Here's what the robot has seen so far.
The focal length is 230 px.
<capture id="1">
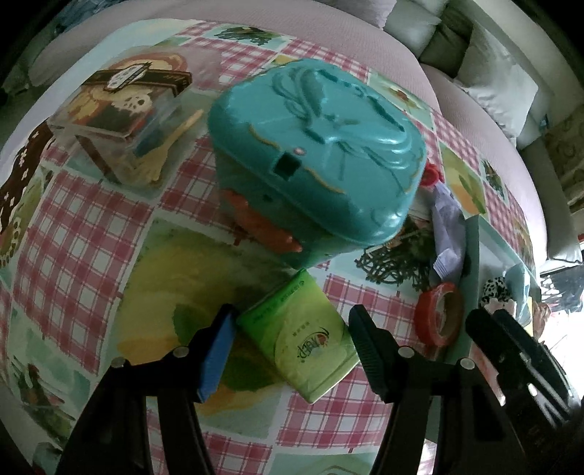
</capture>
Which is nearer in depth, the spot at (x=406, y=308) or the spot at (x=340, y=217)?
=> The spot at (x=340, y=217) is closest.
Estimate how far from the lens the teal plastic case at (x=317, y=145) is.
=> I'd say 62 millimeters.
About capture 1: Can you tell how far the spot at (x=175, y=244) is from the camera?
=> The camera is 126 millimeters from the spot at (x=175, y=244).
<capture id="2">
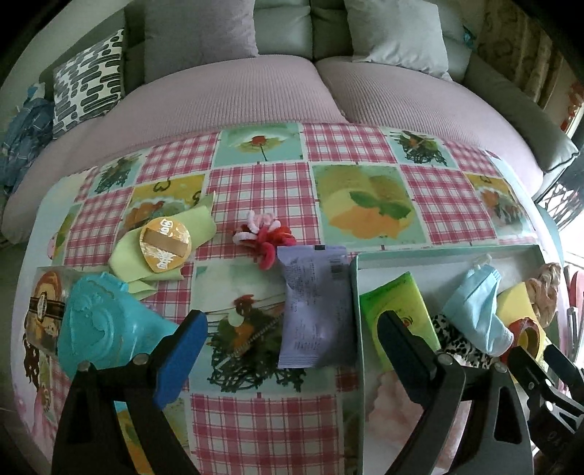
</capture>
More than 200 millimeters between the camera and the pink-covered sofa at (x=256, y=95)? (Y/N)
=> Y
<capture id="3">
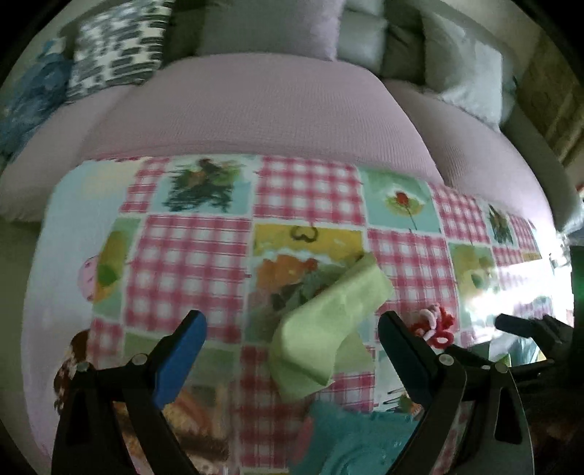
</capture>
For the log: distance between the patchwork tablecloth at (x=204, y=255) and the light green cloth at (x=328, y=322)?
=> Just about 129 millimeters.
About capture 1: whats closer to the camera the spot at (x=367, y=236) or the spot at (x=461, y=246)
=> Pretty sure it's the spot at (x=367, y=236).
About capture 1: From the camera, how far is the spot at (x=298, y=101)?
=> Estimated at 65 millimeters.
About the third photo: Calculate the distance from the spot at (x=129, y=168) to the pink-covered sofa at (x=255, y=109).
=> My estimate is 225 millimeters.
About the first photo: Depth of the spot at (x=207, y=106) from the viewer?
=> Roughly 157 millimeters.
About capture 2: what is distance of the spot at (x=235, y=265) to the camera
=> Looks like 203 millimeters.
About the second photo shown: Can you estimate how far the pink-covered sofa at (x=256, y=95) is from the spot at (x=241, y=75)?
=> Just about 148 millimeters.
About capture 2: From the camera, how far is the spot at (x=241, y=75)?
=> I'd estimate 425 millimeters.
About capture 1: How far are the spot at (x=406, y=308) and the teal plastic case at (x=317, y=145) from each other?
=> Close to 147 millimeters.
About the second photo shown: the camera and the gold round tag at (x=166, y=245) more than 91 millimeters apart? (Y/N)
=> Y
